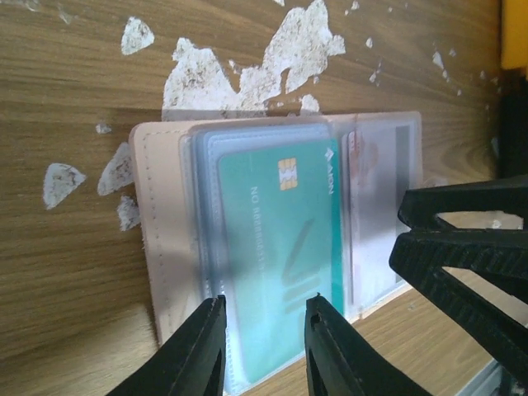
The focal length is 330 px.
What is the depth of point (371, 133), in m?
0.151
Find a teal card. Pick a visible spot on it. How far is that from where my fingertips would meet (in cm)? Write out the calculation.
Where the fingertips would meet: at (265, 317), depth ≈ 9.5 cm
Teal card: at (281, 202), depth ≈ 11.6 cm
Forward = object depth - fingertip depth = 11.6 - 9.5 = 2.1 cm
Right of the fingertips ≈ 0.6 cm
Down from the fingertips ≈ -3.4 cm
Distance = √(forward² + right² + down²) = √(2.1² + 0.6² + (-3.4)²) = 4.0 cm
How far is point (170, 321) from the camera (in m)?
0.104
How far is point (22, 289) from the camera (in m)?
0.084
